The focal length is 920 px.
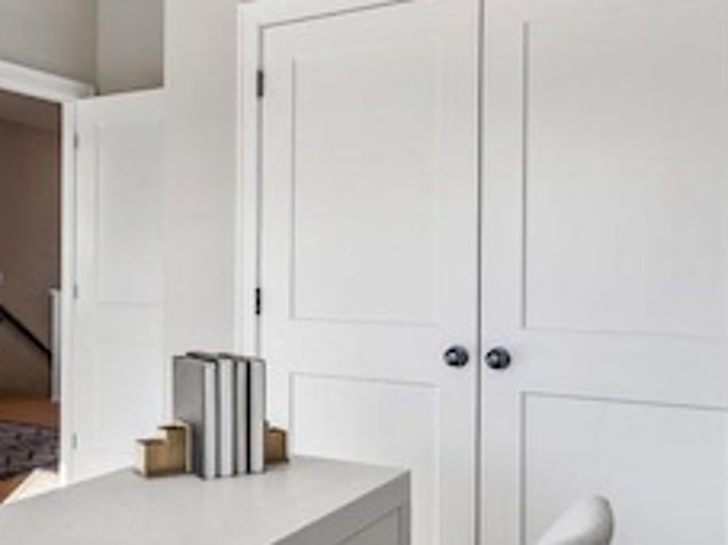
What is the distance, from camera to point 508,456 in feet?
9.10

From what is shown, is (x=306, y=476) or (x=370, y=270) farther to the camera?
(x=370, y=270)

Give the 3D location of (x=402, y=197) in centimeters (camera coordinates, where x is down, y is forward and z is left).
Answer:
(-23, 292, -9)

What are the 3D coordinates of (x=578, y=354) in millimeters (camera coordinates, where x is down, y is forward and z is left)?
(228, 2696, -559)

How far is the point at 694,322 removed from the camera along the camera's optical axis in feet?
8.48

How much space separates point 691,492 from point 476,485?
1.83 ft

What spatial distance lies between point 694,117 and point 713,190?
0.64 ft

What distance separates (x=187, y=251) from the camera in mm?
3291

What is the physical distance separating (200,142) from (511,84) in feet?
3.63

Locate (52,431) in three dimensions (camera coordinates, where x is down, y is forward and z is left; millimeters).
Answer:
(1107, 6087, 2173)

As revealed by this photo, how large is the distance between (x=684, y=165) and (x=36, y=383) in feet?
22.4

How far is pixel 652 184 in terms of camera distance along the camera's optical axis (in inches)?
103

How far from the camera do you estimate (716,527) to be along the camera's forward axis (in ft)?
8.43

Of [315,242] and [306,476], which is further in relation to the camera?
[315,242]

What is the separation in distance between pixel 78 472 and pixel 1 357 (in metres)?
4.48

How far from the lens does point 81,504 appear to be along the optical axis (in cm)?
157

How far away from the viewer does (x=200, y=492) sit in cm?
171

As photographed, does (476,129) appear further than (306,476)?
Yes

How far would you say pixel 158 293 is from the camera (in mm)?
3908

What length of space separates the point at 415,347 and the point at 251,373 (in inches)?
43.2

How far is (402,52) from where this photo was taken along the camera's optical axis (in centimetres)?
293
